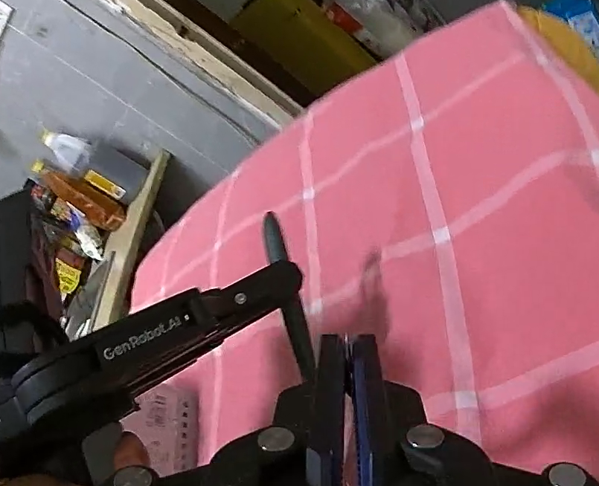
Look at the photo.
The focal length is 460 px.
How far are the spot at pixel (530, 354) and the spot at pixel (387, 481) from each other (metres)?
0.132 metres
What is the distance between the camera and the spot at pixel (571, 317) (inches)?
6.6 inches
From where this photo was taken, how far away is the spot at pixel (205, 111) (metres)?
0.884 metres
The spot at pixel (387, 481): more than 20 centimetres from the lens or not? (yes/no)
no
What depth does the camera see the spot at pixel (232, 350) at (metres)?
0.348 metres
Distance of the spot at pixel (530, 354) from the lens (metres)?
0.174 metres
